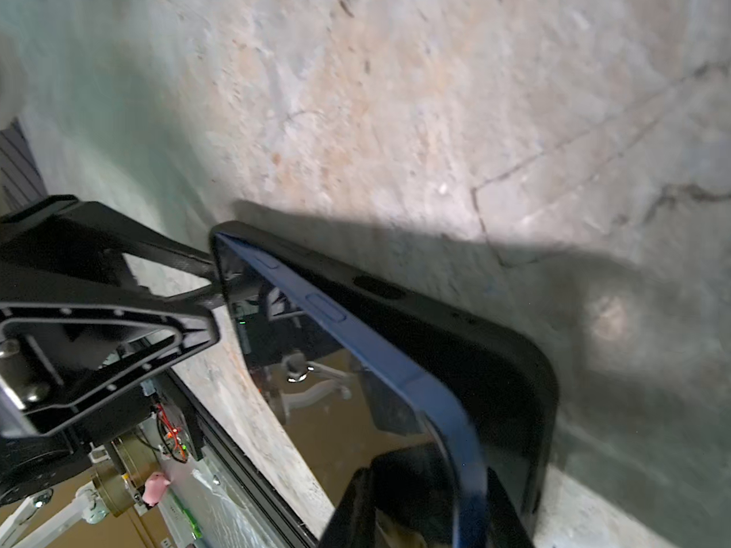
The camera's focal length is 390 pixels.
For the cut-out to get to the phone case at (500, 364), it must be dragged across the image to the right.
Decreasing the gripper's distance from the side buttons requires a lateral move to the left.
